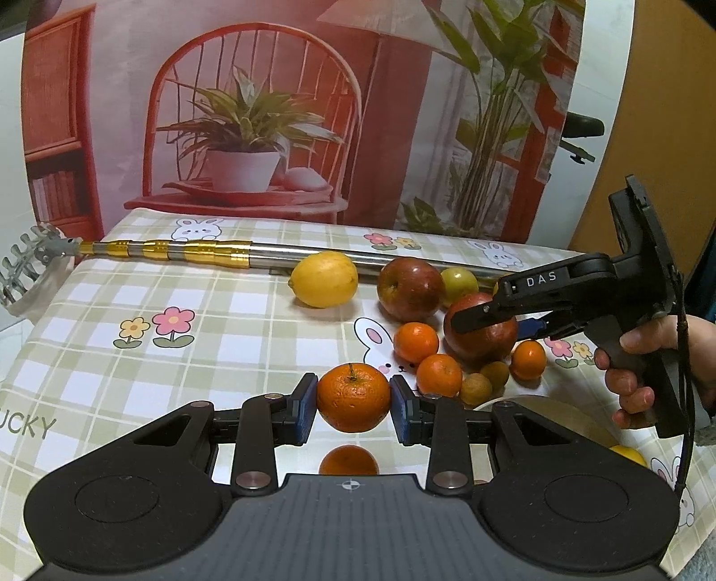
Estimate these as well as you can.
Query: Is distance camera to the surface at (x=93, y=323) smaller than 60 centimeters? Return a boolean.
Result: true
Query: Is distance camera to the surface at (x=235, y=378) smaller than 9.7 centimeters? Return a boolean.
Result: false
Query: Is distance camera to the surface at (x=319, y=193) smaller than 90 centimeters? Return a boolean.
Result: true
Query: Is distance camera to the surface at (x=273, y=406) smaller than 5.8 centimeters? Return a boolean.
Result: false
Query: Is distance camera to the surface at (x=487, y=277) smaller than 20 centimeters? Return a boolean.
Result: false
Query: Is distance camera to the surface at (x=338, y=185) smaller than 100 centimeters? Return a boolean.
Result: true
